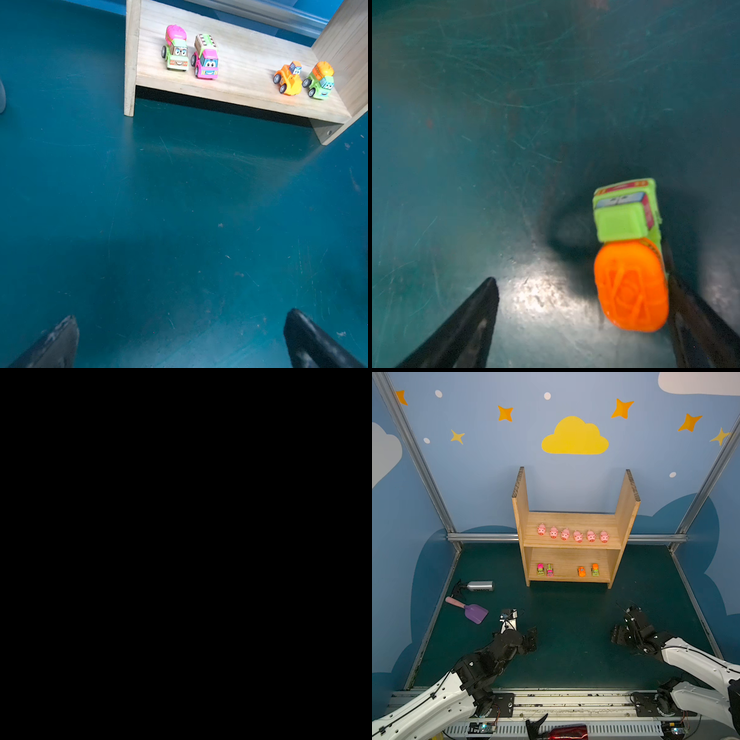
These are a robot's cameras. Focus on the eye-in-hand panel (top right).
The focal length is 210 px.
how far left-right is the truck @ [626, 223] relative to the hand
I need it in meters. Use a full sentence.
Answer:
The side-to-side move that centers the gripper on the truck @ [626, 223] is 0.020 m right.
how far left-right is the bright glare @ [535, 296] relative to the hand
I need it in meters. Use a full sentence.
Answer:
The side-to-side move that centers the gripper on the bright glare @ [535, 296] is 0.023 m left.
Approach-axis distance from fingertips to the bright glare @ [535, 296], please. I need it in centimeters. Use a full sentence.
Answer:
Counting only the direction the gripper points, the bright glare @ [535, 296] is ahead of the jaw tips by 1.6 cm.
